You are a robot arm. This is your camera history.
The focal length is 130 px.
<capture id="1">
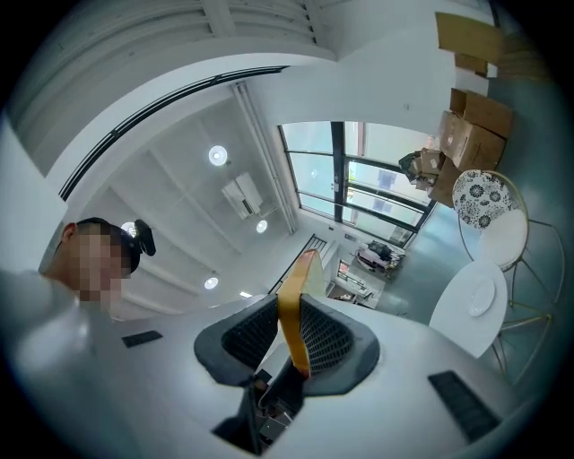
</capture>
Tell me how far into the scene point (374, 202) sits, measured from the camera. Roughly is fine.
14 ft
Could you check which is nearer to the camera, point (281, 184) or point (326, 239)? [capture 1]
point (281, 184)
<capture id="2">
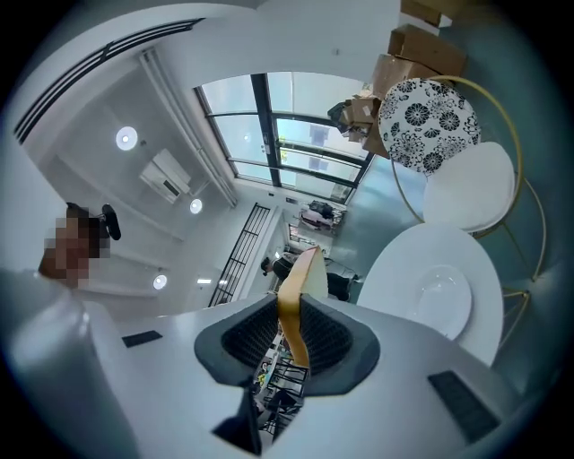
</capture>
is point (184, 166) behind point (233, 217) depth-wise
nope
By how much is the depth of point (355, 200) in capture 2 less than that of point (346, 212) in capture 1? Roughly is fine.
4 ft
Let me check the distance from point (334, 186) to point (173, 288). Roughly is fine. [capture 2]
32 ft
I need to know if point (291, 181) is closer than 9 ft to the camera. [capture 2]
nope
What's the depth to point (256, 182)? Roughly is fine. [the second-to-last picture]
22 ft
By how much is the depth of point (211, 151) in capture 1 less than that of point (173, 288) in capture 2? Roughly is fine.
8 ft
